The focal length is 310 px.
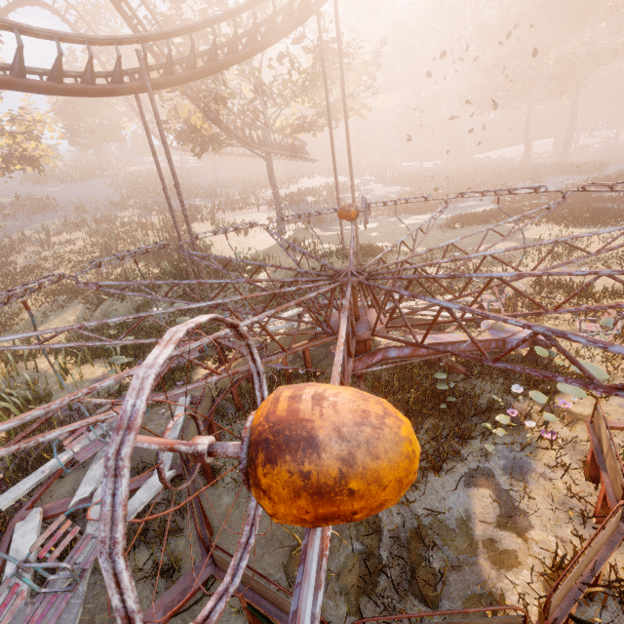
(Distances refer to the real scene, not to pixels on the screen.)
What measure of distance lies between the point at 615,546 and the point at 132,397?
5.17 meters

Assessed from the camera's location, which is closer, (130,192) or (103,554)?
(103,554)

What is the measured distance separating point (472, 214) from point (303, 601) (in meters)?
25.0

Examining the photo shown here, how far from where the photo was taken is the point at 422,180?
42.0 meters

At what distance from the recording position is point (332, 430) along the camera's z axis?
3.04 ft

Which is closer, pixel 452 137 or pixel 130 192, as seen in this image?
pixel 130 192

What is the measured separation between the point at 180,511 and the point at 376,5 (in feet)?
196

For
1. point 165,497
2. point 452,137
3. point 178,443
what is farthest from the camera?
point 452,137

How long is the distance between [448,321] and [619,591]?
11.1 feet

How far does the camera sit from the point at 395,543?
4.50 metres

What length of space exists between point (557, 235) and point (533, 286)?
22.0 feet

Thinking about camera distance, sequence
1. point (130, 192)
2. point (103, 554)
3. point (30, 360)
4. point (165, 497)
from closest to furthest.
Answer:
point (103, 554) < point (165, 497) < point (30, 360) < point (130, 192)

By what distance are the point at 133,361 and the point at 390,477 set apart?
485 inches

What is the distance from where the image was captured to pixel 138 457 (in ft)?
23.2

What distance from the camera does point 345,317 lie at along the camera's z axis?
3195 mm

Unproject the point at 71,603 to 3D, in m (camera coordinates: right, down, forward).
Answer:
(-2.80, 3.40, 3.64)

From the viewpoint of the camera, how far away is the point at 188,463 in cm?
541

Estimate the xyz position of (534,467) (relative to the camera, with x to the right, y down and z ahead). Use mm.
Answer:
(3674, 2564, 5145)

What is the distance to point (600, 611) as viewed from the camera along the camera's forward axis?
3.26 metres

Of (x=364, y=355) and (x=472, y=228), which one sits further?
(x=472, y=228)

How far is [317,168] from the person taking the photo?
59.8 meters

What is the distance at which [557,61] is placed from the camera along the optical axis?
130ft

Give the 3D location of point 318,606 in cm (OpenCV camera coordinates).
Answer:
(2, 94, 100)
